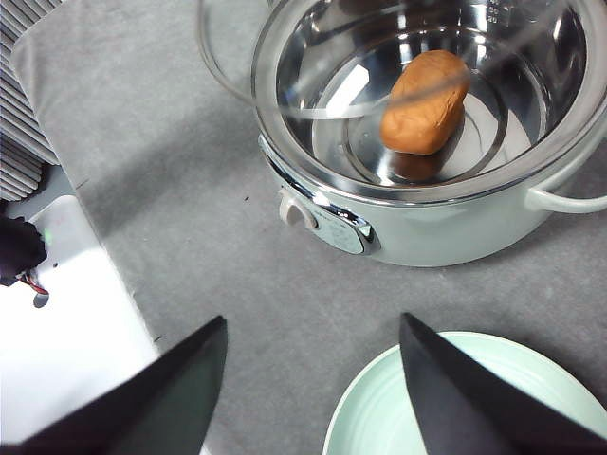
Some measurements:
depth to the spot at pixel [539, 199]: 0.247 meters
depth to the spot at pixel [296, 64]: 0.355 meters
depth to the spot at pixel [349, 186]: 0.264 meters
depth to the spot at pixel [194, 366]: 0.096 meters
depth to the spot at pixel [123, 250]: 0.449 meters
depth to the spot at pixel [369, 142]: 0.381 meters
